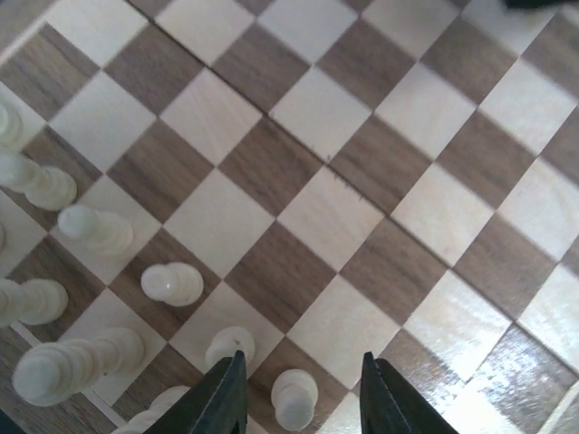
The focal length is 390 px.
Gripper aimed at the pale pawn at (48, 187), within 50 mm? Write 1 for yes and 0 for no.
0
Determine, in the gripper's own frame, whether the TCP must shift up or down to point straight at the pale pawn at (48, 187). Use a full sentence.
For pointing at the pale pawn at (48, 187), the required vertical shift in the tool frame is up.
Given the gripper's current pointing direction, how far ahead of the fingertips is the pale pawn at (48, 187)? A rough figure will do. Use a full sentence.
The forward offset of the pale pawn at (48, 187) from the gripper's fingertips along the tool axis is 0.06 m.
